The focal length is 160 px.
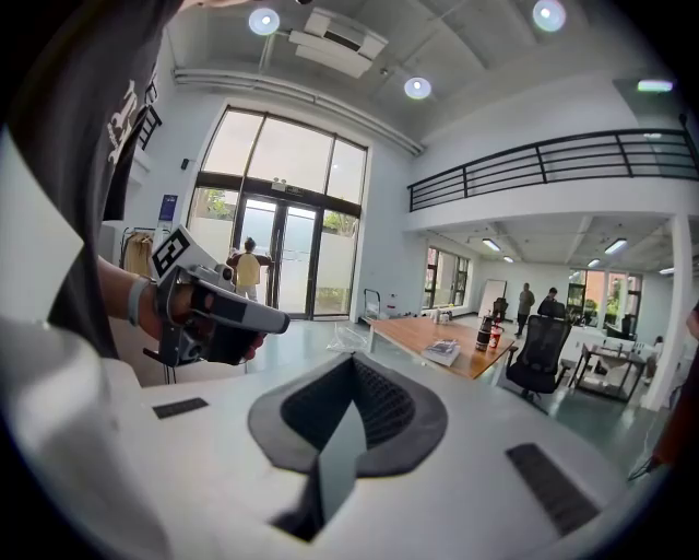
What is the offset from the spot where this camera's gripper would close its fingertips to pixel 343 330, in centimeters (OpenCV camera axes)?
(-17.6, 105.9, 303.0)

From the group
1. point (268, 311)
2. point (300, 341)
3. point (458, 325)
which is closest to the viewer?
point (268, 311)

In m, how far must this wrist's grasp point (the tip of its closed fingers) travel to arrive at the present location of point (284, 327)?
0.099

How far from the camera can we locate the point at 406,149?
383.3 centimetres

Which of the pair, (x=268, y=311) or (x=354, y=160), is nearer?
(x=268, y=311)

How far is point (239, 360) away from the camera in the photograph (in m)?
0.178

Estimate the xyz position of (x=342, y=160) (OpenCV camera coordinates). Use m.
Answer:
(-0.255, -2.782, 3.555)

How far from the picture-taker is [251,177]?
266.2 centimetres

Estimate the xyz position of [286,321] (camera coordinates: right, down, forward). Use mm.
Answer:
(-76, 54, 178)

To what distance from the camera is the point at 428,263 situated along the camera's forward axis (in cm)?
524.3

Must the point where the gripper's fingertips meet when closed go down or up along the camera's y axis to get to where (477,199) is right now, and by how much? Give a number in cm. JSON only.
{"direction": "up", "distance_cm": 141.3}

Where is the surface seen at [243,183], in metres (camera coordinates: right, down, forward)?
(-2.095, -1.737, 2.570)

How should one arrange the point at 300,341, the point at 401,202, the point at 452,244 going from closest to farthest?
the point at 300,341, the point at 401,202, the point at 452,244

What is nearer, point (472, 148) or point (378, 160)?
point (472, 148)

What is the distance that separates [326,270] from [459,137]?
442.5 centimetres

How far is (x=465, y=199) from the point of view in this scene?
2.650 m

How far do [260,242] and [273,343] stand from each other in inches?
74.87

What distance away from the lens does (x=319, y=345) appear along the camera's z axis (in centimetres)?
242.3

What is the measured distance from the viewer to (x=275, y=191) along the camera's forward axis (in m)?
2.900

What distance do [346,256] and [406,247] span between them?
1.667 meters

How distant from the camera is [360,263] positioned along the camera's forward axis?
3.660m

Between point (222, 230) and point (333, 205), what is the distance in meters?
2.346

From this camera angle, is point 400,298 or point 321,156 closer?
point 321,156

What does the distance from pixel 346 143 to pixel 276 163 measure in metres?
1.865

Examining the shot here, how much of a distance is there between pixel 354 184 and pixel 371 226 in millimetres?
1187

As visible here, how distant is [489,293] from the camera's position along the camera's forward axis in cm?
579.6

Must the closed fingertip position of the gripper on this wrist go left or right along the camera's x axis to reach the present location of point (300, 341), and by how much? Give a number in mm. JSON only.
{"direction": "left", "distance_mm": 815}
